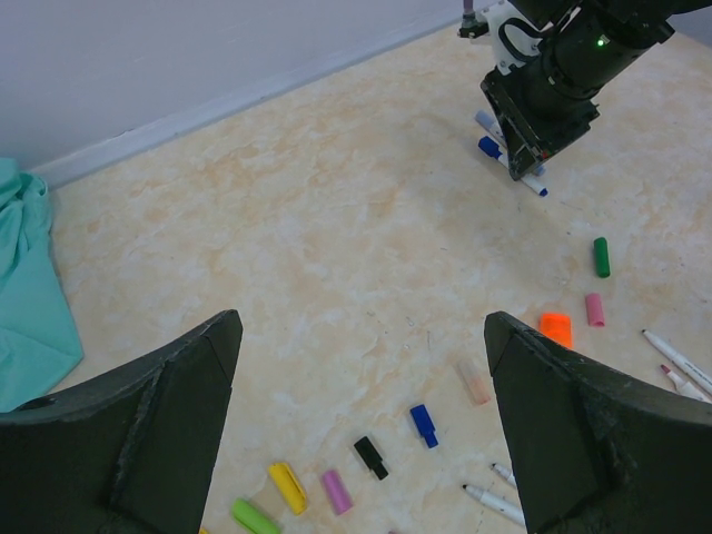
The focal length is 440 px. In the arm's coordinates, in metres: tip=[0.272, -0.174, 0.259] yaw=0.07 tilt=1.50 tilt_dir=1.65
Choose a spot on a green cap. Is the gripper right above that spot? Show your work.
Green cap: at (246, 514)
Going straight down, the gripper lands at: (394, 469)
Gap right in the picture: about -0.112 m
Gap up in the picture: about -0.033 m
Picture right, in the arm's axes = (cos(yaw), sin(yaw)) = (cos(0.07), sin(0.07)) = (0.998, 0.070)
Picture up, in the arm's axes = (-sin(yaw), cos(yaw)) = (-0.070, 0.998)
Move = gap right * picture right + gap up * picture up = -0.112 * (0.998, 0.070) + (-0.033) * (-0.070, 0.998) = (-0.109, -0.041) m
New position = tip + move = (0.272, -0.174) + (-0.109, -0.041) = (0.163, -0.215) m
Length of the move = sqrt((-0.109)^2 + (-0.041)^2) = 0.116 m
Lined up (within 0.02 m)? 0.116 >= 0.02, so no
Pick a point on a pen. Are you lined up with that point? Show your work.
Pen: at (485, 500)
Going straight down, the gripper lands at: (394, 469)
Gap right in the picture: about 0.069 m
Gap up in the picture: about -0.023 m
Picture right, in the arm's axes = (cos(yaw), sin(yaw)) = (cos(0.07), sin(0.07)) = (0.998, 0.070)
Picture up, in the arm's axes = (-sin(yaw), cos(yaw)) = (-0.070, 0.998)
Move = gap right * picture right + gap up * picture up = 0.069 * (0.998, 0.070) + (-0.023) * (-0.070, 0.998) = (0.070, -0.018) m
New position = tip + move = (0.272, -0.174) + (0.070, -0.018) = (0.342, -0.192) m
Length of the move = sqrt(0.070^2 + (-0.018)^2) = 0.072 m
Lined up (within 0.02 m)? 0.072 >= 0.02, so no
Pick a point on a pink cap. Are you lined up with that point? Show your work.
Pink cap: at (339, 497)
Going straight down, the gripper lands at: (394, 469)
Gap right in the picture: about -0.042 m
Gap up in the picture: about -0.021 m
Picture right, in the arm's axes = (cos(yaw), sin(yaw)) = (cos(0.07), sin(0.07)) = (0.998, 0.070)
Picture up, in the arm's axes = (-sin(yaw), cos(yaw)) = (-0.070, 0.998)
Move = gap right * picture right + gap up * picture up = -0.042 * (0.998, 0.070) + (-0.021) * (-0.070, 0.998) = (-0.040, -0.024) m
New position = tip + move = (0.272, -0.174) + (-0.040, -0.024) = (0.232, -0.198) m
Length of the move = sqrt((-0.040)^2 + (-0.024)^2) = 0.047 m
Lined up (within 0.02 m)? 0.047 >= 0.02, so no
